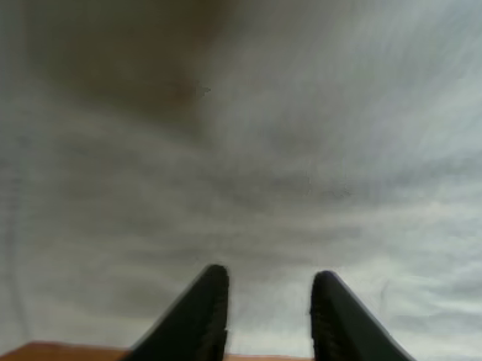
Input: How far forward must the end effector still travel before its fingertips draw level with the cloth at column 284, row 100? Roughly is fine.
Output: roughly 0.04 m
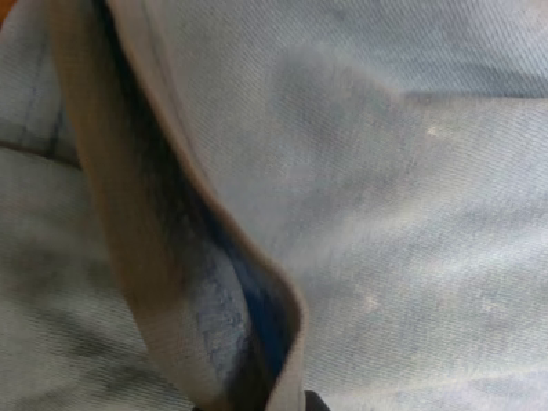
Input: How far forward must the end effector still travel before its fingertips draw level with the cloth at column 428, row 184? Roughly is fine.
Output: roughly 0.04 m
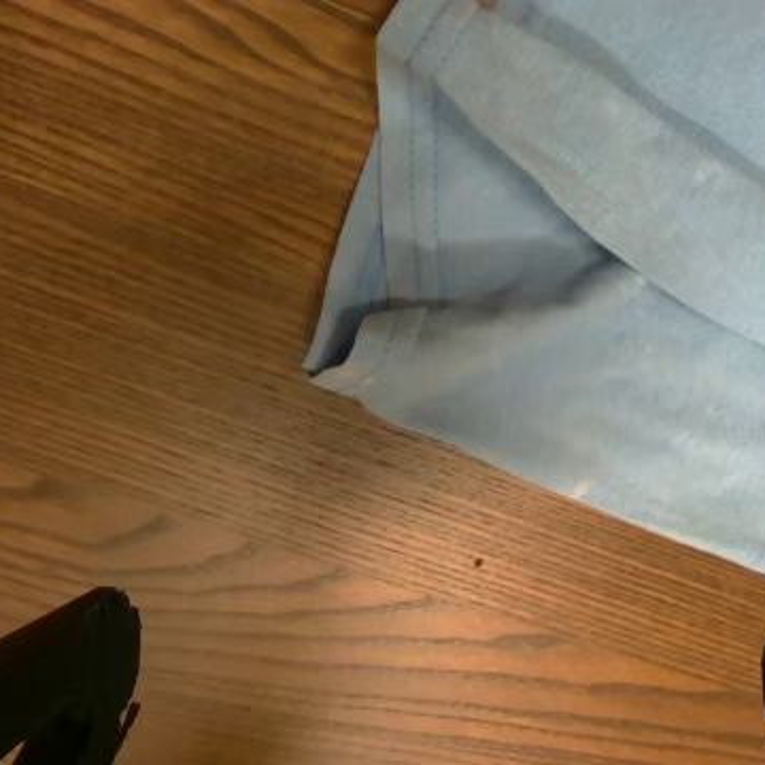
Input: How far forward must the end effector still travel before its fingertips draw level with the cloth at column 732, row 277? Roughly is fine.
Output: roughly 0.12 m
